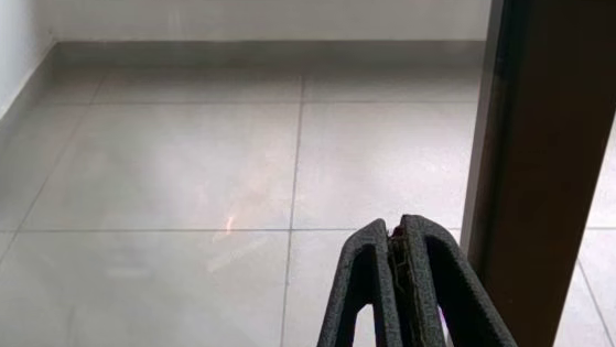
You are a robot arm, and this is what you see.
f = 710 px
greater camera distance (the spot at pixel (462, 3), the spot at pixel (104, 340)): the spot at pixel (462, 3)
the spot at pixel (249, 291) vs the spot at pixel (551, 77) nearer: the spot at pixel (551, 77)
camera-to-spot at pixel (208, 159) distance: 1.63 m
